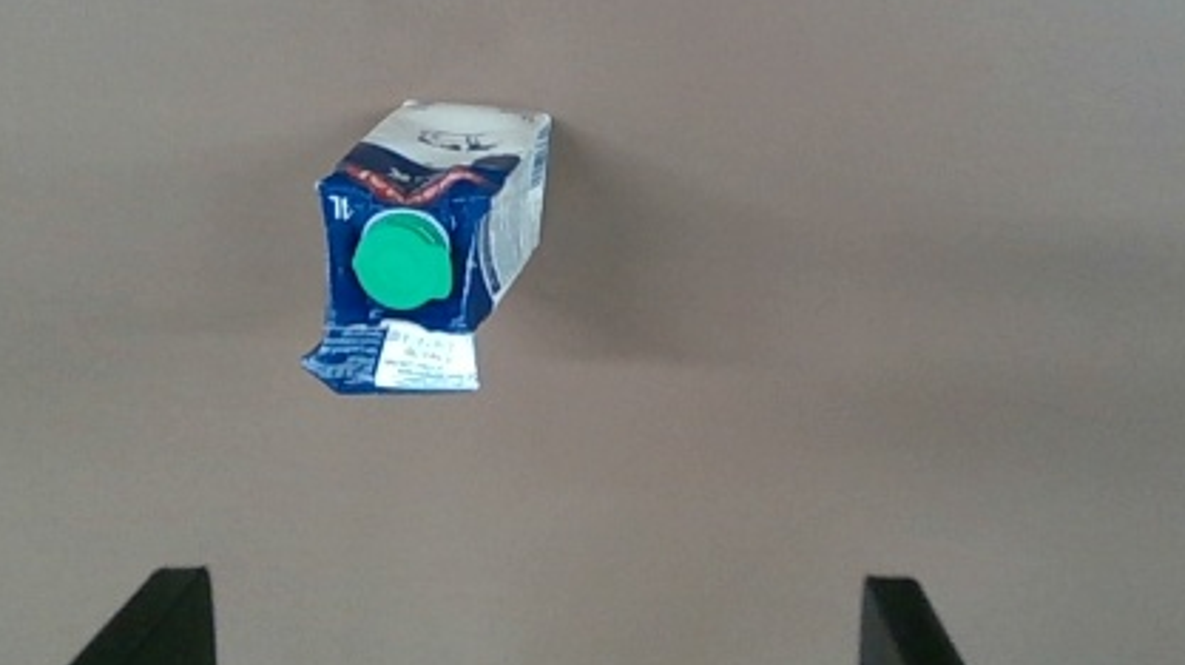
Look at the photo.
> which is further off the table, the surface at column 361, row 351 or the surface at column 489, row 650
The surface at column 361, row 351
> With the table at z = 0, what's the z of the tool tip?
0.409 m
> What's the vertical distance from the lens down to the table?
0.554 m
